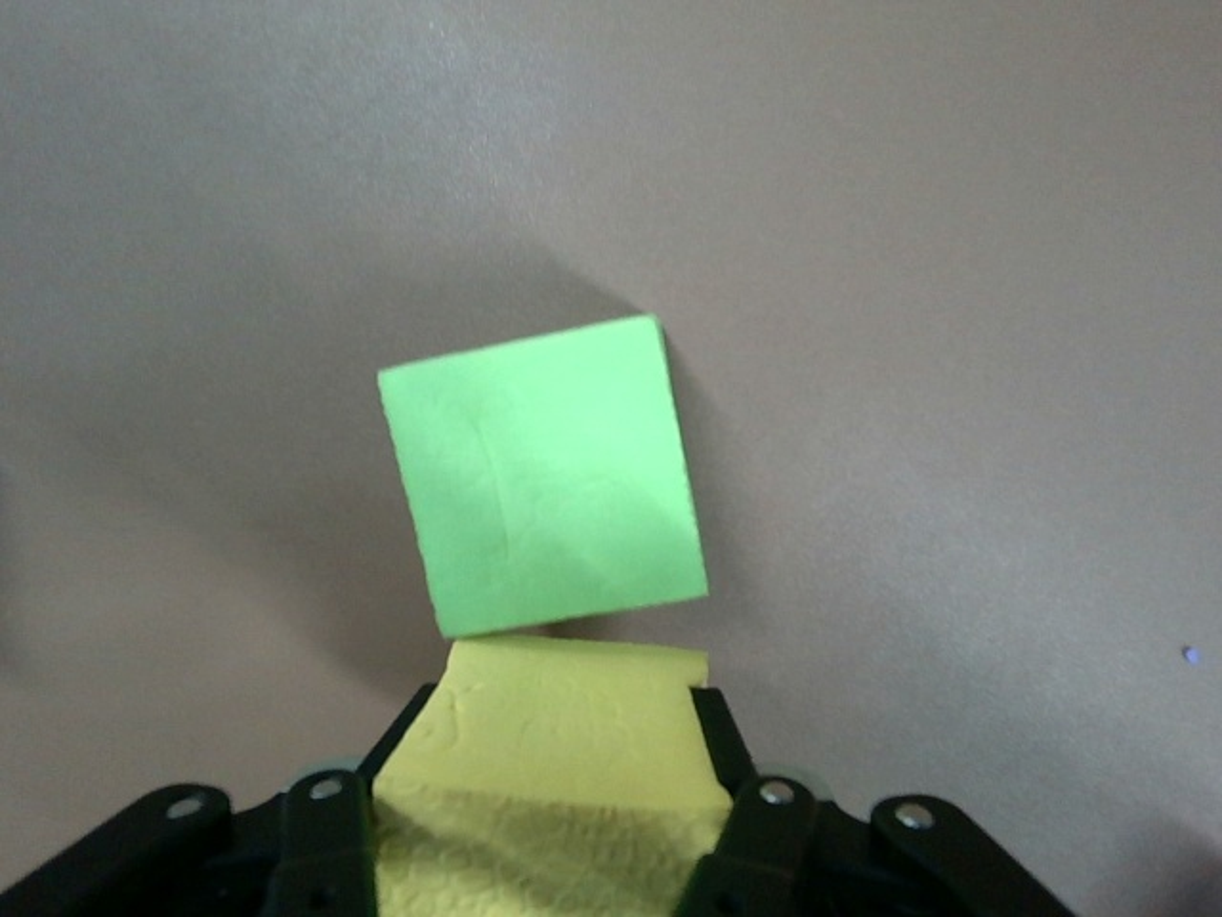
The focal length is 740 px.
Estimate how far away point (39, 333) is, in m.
0.213
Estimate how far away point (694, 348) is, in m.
0.208
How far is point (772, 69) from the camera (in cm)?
19.7
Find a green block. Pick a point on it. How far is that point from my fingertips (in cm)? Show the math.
Where the fingertips would meet: at (570, 746), depth ≈ 16.4 cm
Green block: at (537, 444), depth ≈ 15.3 cm
Ahead = object depth - fingertip depth = 15.3 - 16.4 = -1.1 cm
Right of the fingertips ≈ -0.6 cm
Down from the fingertips ≈ -6.7 cm
Straight-line distance = √(ahead² + right² + down²) = √((-1.1)² + (-0.6)² + (-6.7)²) = 6.8 cm
